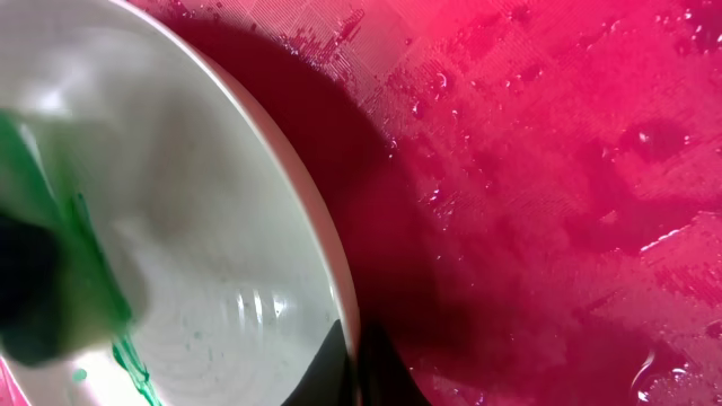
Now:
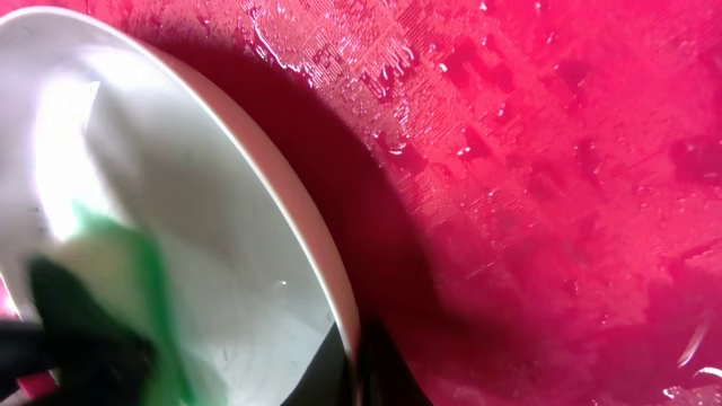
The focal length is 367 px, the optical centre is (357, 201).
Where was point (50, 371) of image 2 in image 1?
out of view
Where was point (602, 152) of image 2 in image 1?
[520, 227]
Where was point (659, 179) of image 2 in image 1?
[565, 249]
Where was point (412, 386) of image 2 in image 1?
on the gripper
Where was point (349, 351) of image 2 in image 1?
on the gripper
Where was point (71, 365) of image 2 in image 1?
out of view
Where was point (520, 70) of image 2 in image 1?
[450, 162]
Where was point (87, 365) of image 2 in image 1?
out of view
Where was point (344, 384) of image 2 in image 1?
on the gripper
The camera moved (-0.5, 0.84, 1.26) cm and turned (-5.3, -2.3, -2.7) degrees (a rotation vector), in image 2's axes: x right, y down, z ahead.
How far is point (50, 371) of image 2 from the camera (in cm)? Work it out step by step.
Same point in image 1: out of view, so can't triangulate
Estimated depth: about 11.6 cm
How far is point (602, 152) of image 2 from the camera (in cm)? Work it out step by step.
Same point in image 1: (520, 227)
Lens distortion: small
Corrected for the turn = (520, 227) rotated by (5.3, 2.3, 2.7) degrees = (537, 201)
Disparity in x = 537 - 602 = -65 px
Pixels from centre = 537 - 357 = 180 px
Depth = (focal length * move right - pixels from centre * move ahead) / disparity = (367 * (-0.5) - 180 * 1.26) / (-65) = (-183.5 - 226.8) / (-65) = -410.3 / (-65) = 6.3 cm
